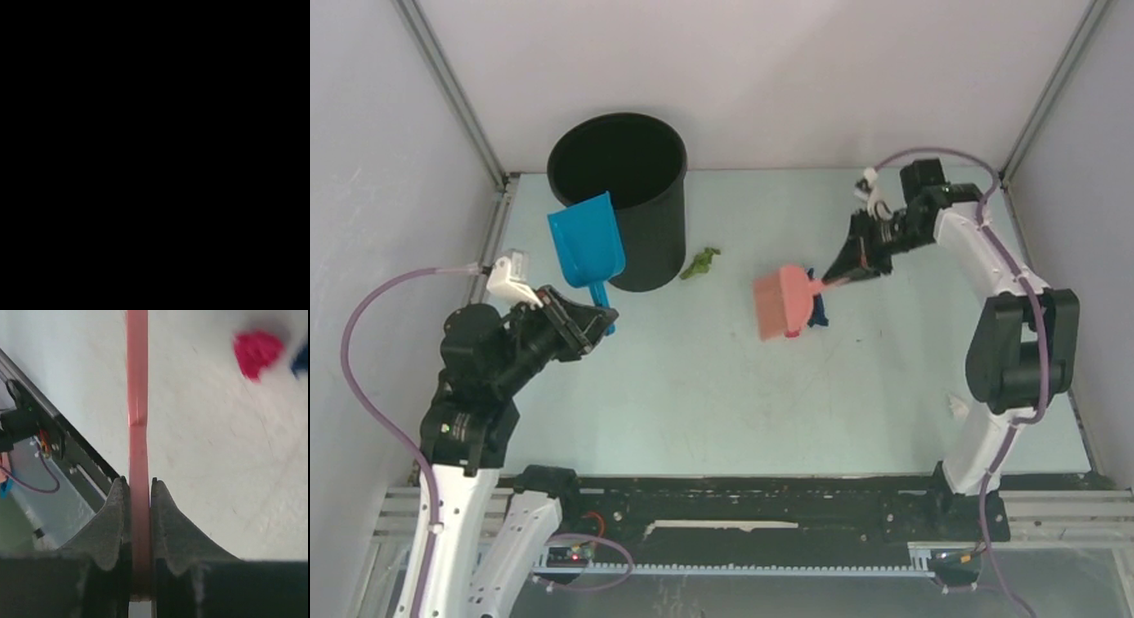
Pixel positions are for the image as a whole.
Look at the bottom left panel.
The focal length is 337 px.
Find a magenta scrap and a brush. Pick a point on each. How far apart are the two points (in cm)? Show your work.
Magenta scrap: pixel (258, 351), depth ≈ 24.5 cm
Brush: pixel (137, 375), depth ≈ 15.1 cm
Difference in the image plane ≈ 9.4 cm
Depth difference = 24.5 − 15.1 = 9.4 cm
Total distance = √(difference in the image plane² + depth difference²) = √(9.4² + 9.4²) = 13.3 cm
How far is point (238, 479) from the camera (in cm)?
32.4
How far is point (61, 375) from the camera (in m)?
0.530
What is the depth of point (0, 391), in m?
0.815
